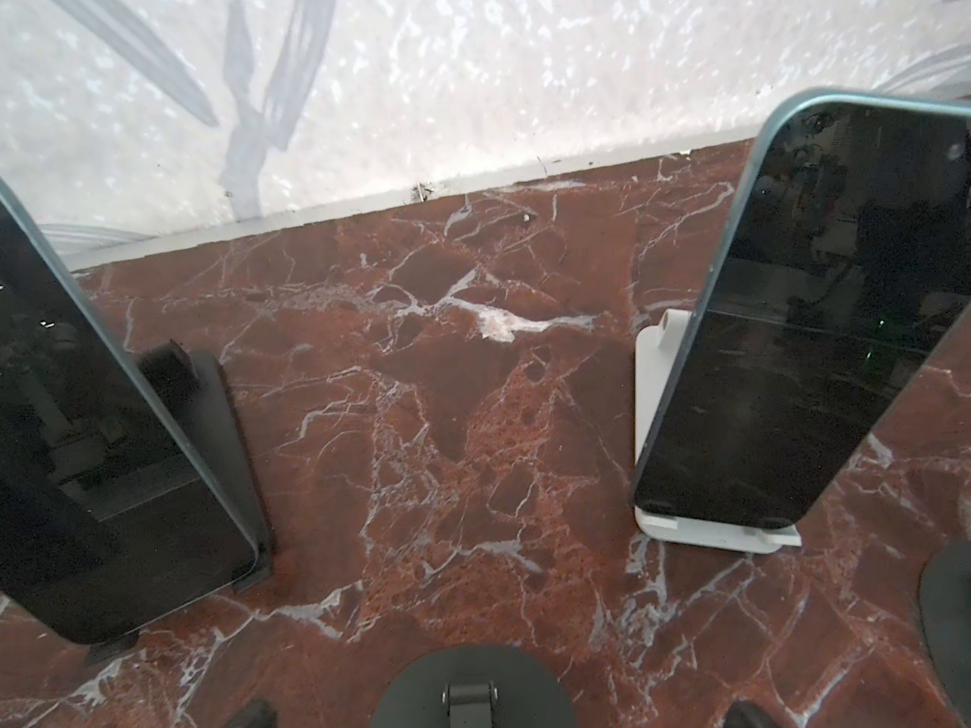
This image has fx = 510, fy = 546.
- Is the phone located at [892, 195] closer to the image's right edge than to its left edge?
- yes
- Is the strip of image to the left of the phone located at [892, 195] narrower than the strip to its right?
- no
